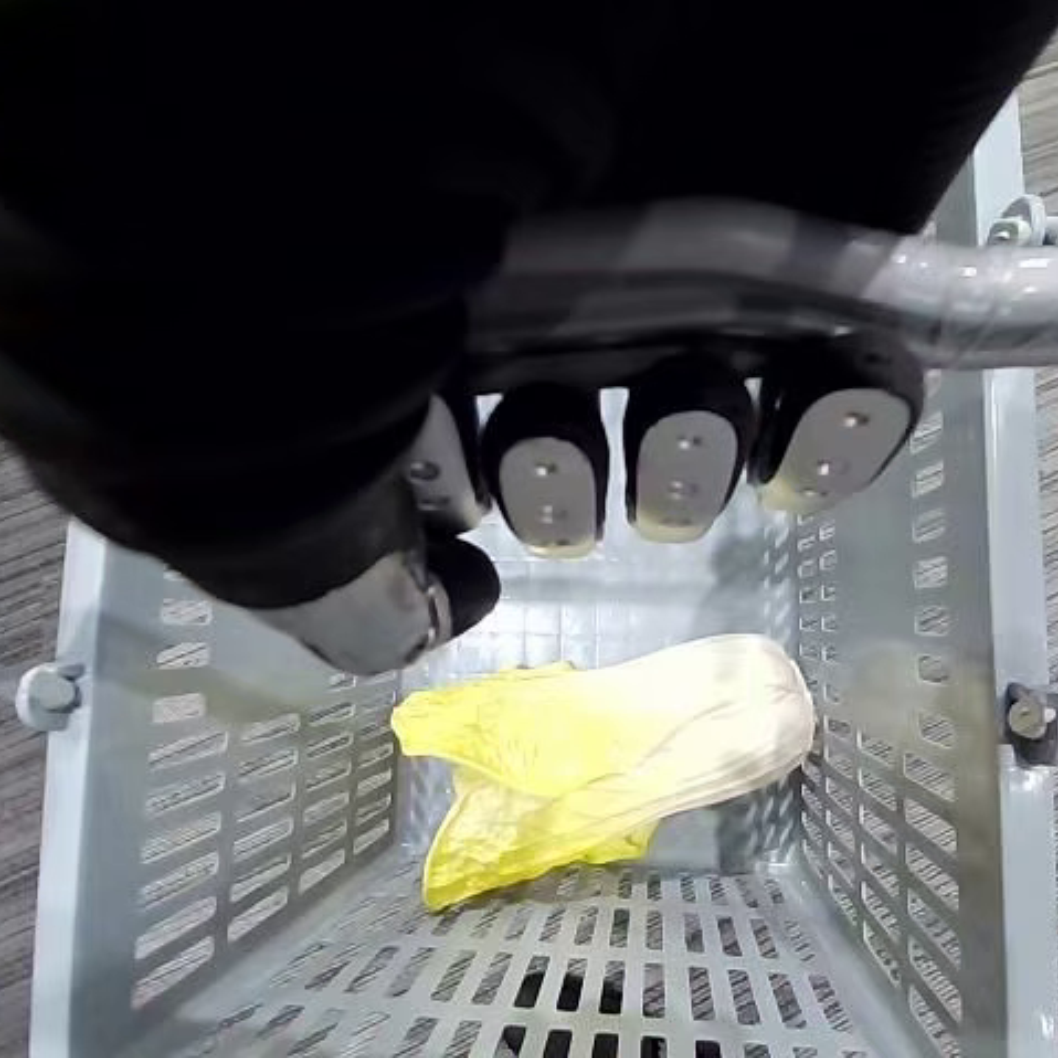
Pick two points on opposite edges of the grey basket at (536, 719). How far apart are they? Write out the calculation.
True size ≈ 24.9 cm
Edges: (70, 725), (997, 714)
Size in pixels = √((997 − 70)² + (725 − 714)²) = 927 px
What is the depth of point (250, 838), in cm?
25.7
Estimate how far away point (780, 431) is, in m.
0.090
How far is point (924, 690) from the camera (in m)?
0.207
